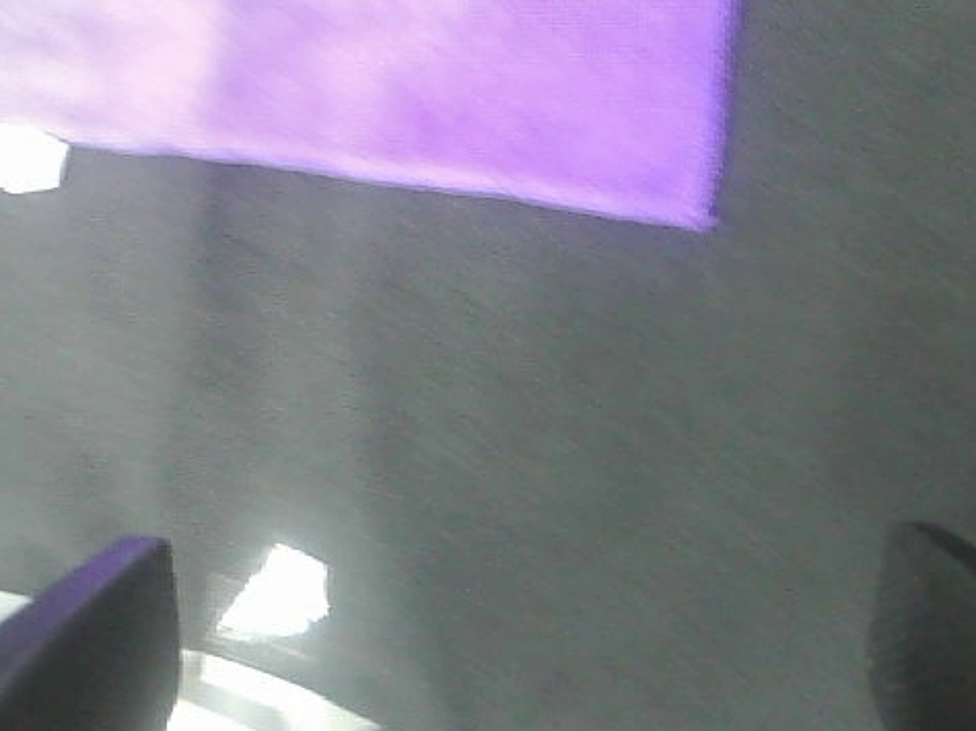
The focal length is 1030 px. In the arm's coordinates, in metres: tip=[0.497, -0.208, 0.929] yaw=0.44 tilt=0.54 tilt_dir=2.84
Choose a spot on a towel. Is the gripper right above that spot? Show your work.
Towel: pixel (334, 25)
Spot straight below the gripper: (772, 446)
Offset right in the image ≈ -0.146 m
Offset up in the image ≈ 0.134 m
Image right, in the arm's axes = (cos(yaw), sin(yaw)) = (cos(0.44), sin(0.44)) = (0.905, 0.426)
Image up, in the arm's axes = (-sin(yaw), cos(yaw)) = (-0.426, 0.905)
Move = offset right × image right + offset up × image up = -0.146 × (0.905, 0.426) + 0.134 × (-0.426, 0.905) = (-0.189, 0.059) m
New position = tip + move = (0.497, -0.208) + (-0.189, 0.059) = (0.308, -0.149) m
Length of the move = √((-0.189)² + 0.059²) = 0.198 m
Lined up (within 0.02 m)? 0.198 ≥ 0.02, so no
